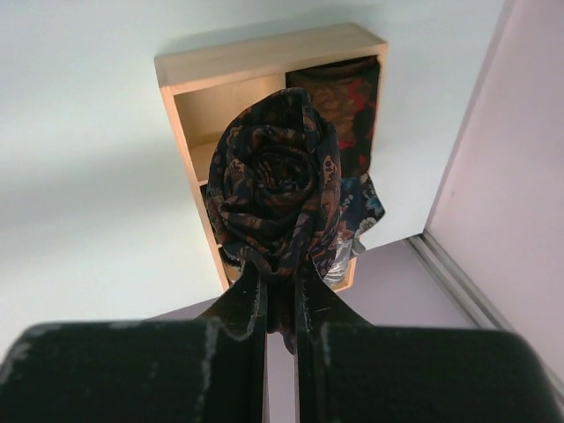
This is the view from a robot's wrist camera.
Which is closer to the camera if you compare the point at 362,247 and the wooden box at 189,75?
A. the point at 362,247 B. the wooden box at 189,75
B
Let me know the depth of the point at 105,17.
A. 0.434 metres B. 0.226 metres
B
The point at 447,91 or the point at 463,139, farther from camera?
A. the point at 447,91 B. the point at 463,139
B
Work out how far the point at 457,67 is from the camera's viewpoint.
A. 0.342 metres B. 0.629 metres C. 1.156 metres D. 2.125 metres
A
